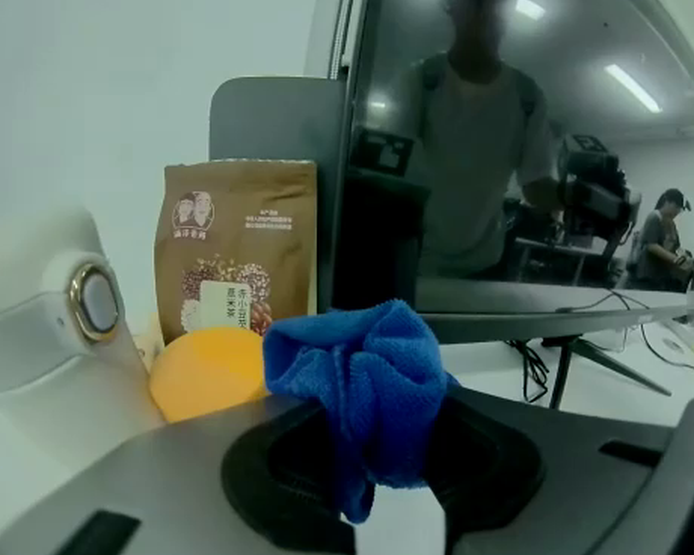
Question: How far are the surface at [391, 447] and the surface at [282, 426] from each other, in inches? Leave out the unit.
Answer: 1.8

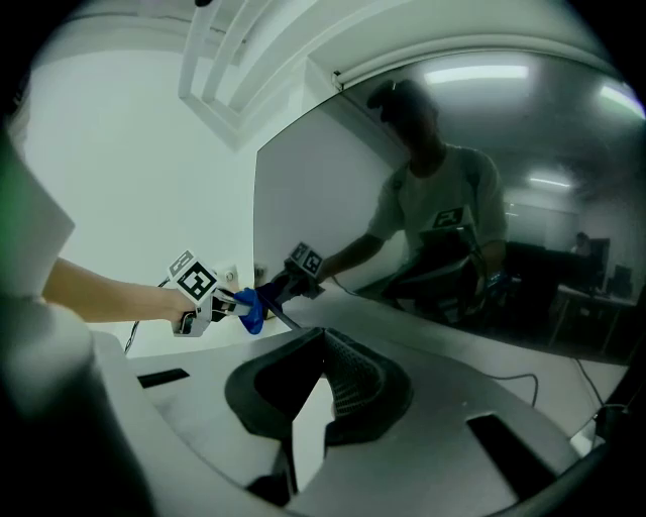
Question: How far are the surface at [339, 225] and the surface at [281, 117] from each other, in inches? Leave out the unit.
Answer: 28.7

